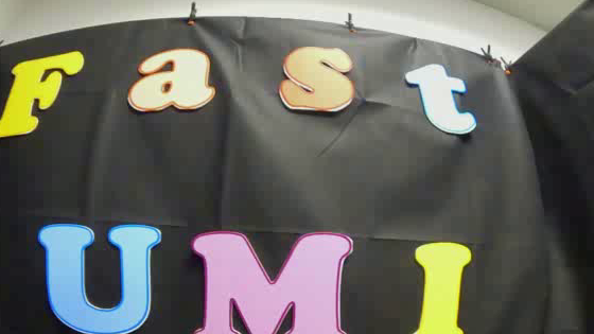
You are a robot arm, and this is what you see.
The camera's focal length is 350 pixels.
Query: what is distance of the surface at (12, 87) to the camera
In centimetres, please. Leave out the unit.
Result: 67.3
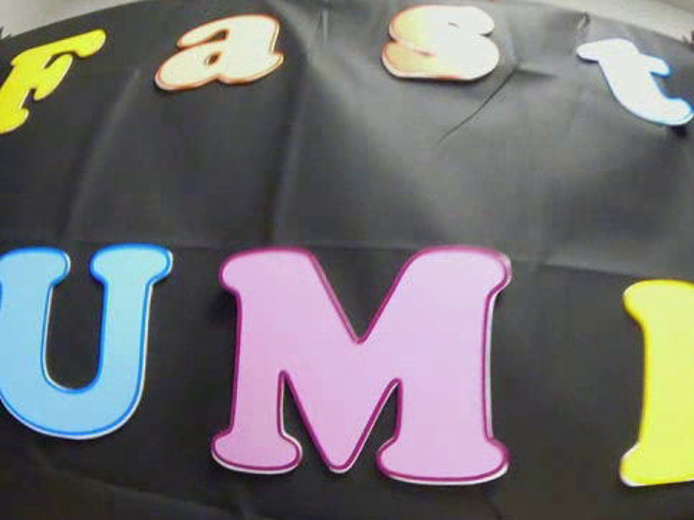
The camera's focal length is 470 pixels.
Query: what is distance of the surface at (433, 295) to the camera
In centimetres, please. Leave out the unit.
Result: 55.2
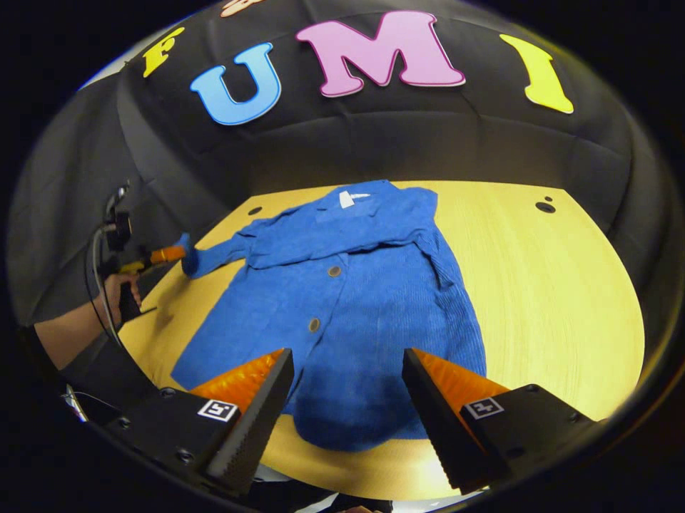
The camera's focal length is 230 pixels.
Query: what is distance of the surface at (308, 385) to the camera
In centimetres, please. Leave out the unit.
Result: 22.7
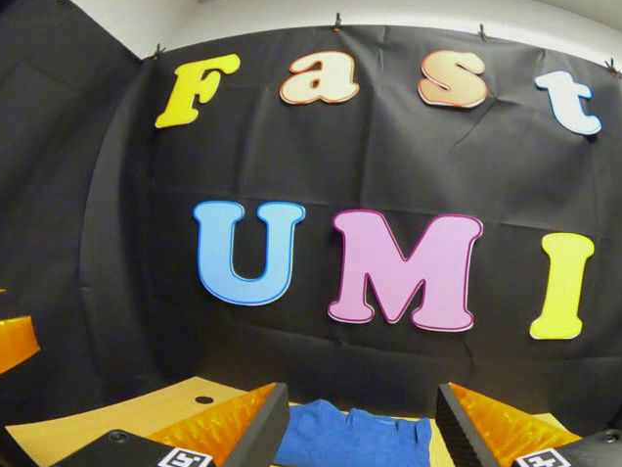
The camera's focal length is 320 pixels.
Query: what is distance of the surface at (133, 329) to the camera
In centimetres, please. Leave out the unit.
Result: 93.5
